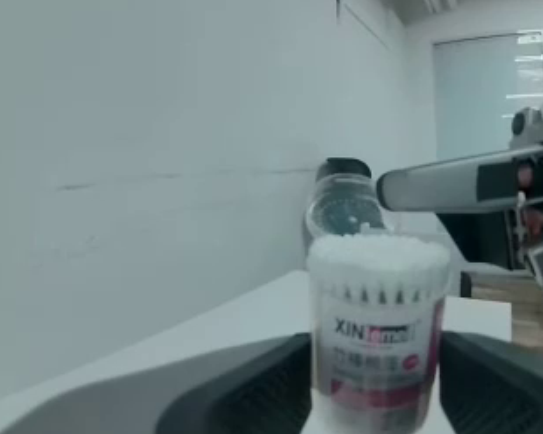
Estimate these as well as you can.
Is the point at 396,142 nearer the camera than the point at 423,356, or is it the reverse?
Of the point at 396,142 and the point at 423,356, nearest the camera position is the point at 423,356.
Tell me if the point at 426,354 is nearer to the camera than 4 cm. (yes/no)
No
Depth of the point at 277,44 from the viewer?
The distance from the camera to the point at 277,44 is 107.7 cm.
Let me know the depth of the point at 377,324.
The photo places the point at 377,324 at a depth of 7.3 cm.
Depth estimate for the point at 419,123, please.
In this image, the depth of the point at 419,123 is roughly 227.6 cm.
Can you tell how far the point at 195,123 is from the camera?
From the viewpoint of this photo, the point at 195,123 is 87.2 cm away.
